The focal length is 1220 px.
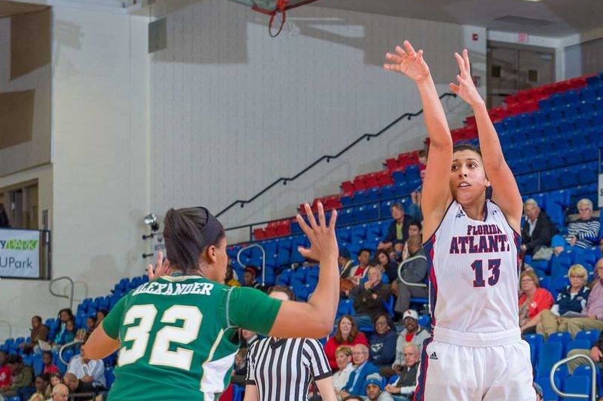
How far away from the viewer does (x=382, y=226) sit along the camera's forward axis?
62.9 ft

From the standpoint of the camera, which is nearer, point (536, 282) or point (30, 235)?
point (536, 282)

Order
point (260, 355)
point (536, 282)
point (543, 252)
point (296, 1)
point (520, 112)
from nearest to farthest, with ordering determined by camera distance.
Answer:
point (260, 355), point (536, 282), point (543, 252), point (296, 1), point (520, 112)

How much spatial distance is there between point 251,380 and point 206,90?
17276 mm

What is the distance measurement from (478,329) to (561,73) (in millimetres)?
23356

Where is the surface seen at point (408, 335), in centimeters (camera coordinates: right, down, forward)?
(118, 150, 1351)

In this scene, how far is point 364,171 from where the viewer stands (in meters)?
26.0

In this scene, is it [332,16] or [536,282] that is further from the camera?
[332,16]

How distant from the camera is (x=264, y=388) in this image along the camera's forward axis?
7.62 meters

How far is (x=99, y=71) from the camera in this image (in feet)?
78.1

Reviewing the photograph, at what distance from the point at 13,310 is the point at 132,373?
19.7 metres

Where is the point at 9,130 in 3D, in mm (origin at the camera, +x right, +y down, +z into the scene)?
(-5867, -1407, 24588)

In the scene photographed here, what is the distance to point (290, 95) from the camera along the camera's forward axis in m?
25.6

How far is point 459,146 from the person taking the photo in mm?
5237

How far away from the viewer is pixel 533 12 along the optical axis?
25.7 m

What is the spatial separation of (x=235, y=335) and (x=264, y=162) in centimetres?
2111

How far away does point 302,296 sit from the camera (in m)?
17.9

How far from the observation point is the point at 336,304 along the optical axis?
13.3 feet

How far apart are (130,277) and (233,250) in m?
2.73

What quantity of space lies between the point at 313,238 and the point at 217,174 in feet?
67.9

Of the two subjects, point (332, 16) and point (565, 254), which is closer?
point (565, 254)

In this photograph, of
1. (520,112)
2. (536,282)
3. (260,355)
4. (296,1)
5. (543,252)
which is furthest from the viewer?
(520,112)

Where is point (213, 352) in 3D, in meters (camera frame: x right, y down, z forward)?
(-0.29, 0.50, 4.01)
